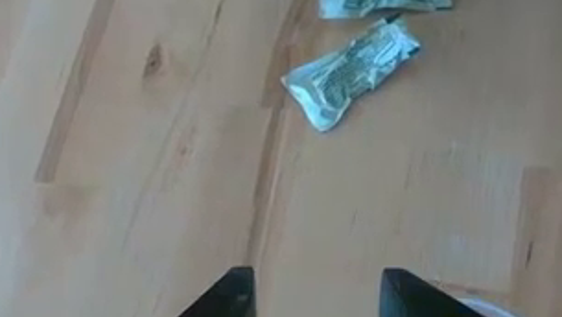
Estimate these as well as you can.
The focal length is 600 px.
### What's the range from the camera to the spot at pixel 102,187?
approx. 27.3 centimetres

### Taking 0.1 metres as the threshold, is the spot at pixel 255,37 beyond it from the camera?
yes

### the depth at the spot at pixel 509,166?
approx. 22.4 centimetres

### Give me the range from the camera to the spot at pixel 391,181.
approx. 23.5 centimetres

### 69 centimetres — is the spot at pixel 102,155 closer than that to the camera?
yes

